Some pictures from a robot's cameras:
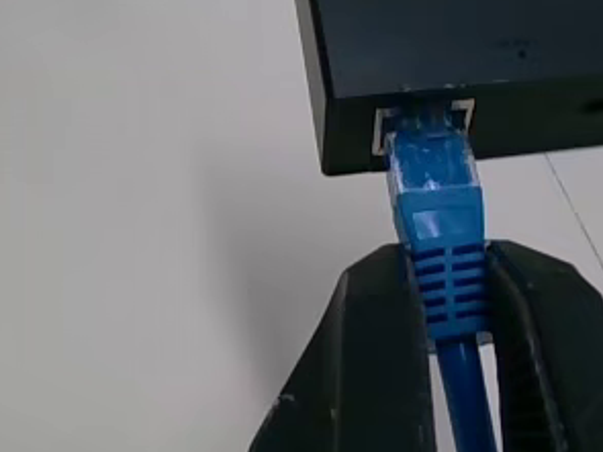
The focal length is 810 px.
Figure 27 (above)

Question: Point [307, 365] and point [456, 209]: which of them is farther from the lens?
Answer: point [456, 209]

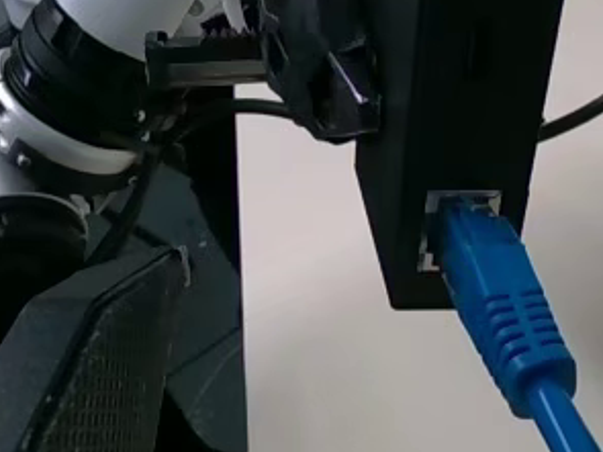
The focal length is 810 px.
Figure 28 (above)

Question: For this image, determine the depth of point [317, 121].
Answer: ~14.6 centimeters

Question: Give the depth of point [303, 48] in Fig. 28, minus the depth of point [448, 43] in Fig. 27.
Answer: 4.1 centimeters

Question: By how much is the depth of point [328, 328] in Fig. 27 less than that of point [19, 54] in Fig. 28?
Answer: 20.6 centimeters

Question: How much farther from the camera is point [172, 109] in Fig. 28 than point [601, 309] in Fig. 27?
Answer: 21.5 centimeters

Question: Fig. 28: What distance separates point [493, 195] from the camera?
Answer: ~12.7 centimeters

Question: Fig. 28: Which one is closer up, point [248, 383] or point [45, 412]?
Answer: point [45, 412]

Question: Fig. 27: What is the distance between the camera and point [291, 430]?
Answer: ~6.7 centimeters

